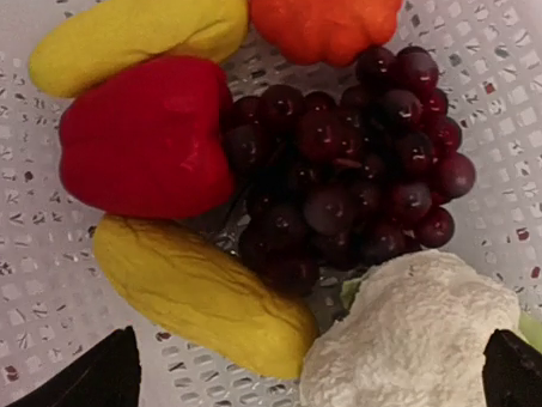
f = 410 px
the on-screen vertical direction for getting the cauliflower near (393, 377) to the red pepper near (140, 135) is up
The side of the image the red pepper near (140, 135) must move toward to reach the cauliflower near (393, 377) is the right.
